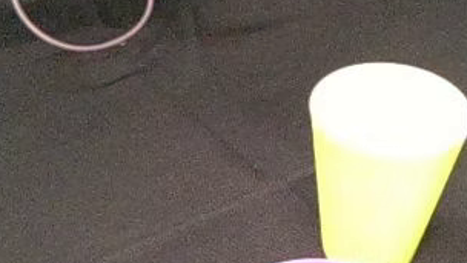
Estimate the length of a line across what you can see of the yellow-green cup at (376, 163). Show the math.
Actual size: about 5.5 cm
Edge pixels: (314, 135), (440, 192)
Size in pixels = sqrt((440 - 314)^2 + (192 - 135)^2) = 138 px
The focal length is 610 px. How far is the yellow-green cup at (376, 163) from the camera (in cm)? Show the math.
Distance from the camera = focal length * actual size / size in pixels = 610 * 5.5 / 138 = 24.3 cm
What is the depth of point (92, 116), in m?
0.369
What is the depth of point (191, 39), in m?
0.436
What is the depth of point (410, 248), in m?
0.270
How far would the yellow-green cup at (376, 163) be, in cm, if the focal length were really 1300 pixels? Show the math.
Distance from the camera = focal length * actual size / size in pixels = 1300 * 5.5 / 138 = 51.8 cm
